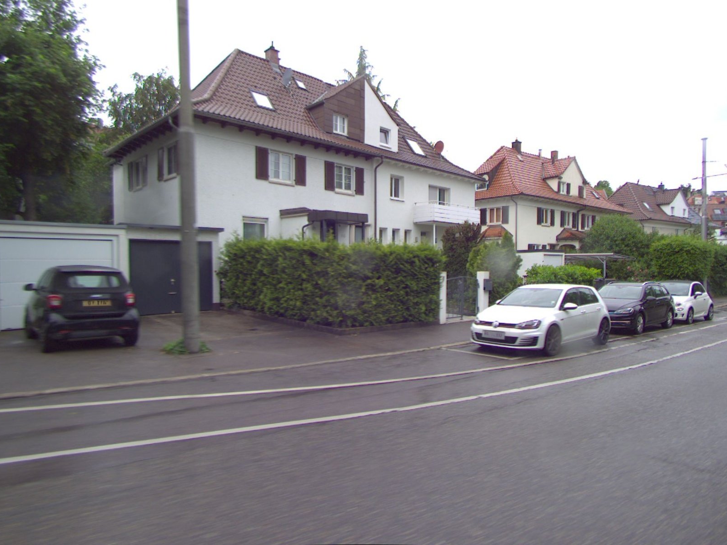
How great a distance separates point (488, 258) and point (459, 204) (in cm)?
1409

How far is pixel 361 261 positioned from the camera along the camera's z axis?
11606 millimetres

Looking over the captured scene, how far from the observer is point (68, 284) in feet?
27.5

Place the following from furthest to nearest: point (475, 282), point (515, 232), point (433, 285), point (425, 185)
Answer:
1. point (515, 232)
2. point (425, 185)
3. point (475, 282)
4. point (433, 285)

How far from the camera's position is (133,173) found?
2141 cm

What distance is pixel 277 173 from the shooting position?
19354 millimetres

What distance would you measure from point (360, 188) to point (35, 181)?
45.8 ft

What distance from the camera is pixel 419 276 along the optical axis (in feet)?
41.9

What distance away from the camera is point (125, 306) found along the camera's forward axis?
8974 mm

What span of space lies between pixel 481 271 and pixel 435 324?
10.7ft

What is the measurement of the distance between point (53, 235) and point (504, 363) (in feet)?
35.9

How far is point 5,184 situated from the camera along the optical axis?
49.8 ft

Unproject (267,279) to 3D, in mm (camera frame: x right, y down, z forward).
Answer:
(-2836, 218, 13185)

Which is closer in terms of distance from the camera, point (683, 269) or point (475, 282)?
point (475, 282)

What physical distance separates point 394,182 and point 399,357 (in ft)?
47.5

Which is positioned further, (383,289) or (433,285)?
(433,285)

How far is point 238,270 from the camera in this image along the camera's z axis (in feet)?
46.5

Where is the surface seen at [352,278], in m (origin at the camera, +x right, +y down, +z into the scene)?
(-0.28, 0.16, 11.39)

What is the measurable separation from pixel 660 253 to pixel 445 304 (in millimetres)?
19185

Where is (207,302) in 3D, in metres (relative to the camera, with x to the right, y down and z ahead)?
(-5.18, 0.96, 14.92)

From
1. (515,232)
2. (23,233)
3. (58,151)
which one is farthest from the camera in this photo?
(515,232)

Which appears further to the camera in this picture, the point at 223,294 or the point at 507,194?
the point at 507,194

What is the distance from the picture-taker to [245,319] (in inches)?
502
